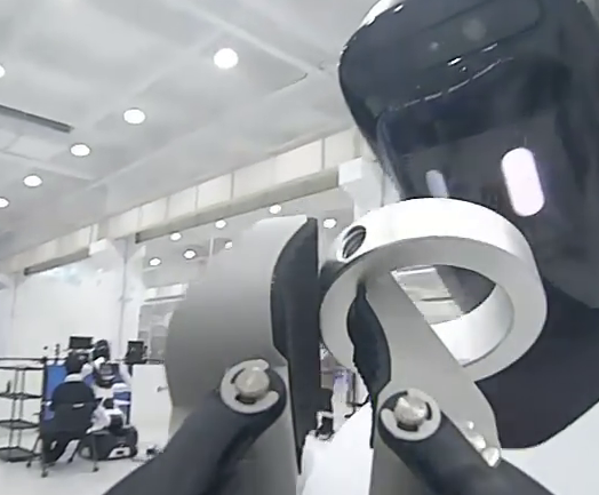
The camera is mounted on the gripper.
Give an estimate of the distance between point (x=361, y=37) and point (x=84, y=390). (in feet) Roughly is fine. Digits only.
18
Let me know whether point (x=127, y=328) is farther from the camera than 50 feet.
No.
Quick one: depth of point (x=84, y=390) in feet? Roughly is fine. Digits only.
17
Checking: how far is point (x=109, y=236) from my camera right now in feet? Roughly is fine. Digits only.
23
